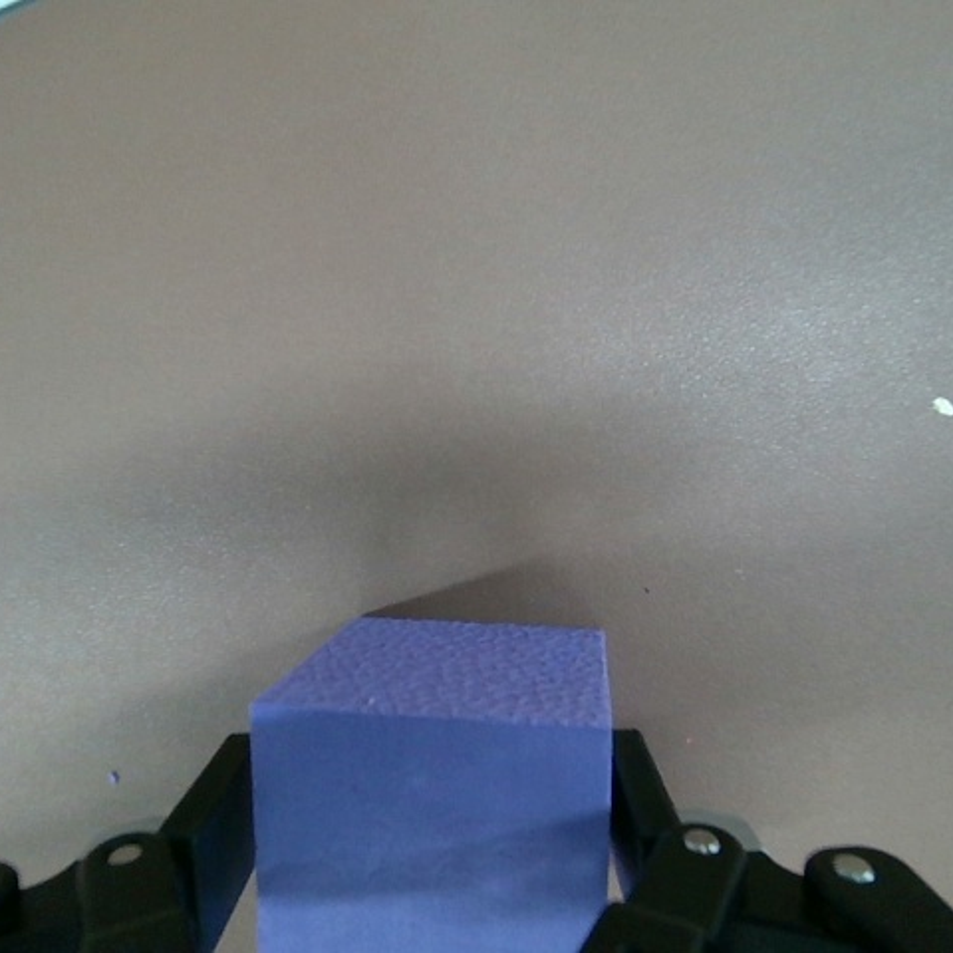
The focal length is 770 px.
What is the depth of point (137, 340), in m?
0.192
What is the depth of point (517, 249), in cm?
17.8
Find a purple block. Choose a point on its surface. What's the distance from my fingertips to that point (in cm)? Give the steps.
Where the fingertips would meet: pixel (434, 759), depth ≈ 16.4 cm
Purple block: pixel (429, 755), depth ≈ 12.6 cm
Ahead = object depth - fingertip depth = 12.6 - 16.4 = -3.8 cm
Right of the fingertips ≈ 0.2 cm
Down from the fingertips ≈ -1.4 cm
Straight-line distance = sqrt(ahead^2 + right^2 + down^2) = sqrt((-3.8)^2 + 0.2^2 + (-1.4)^2) = 4.1 cm
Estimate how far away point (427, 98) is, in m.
0.178
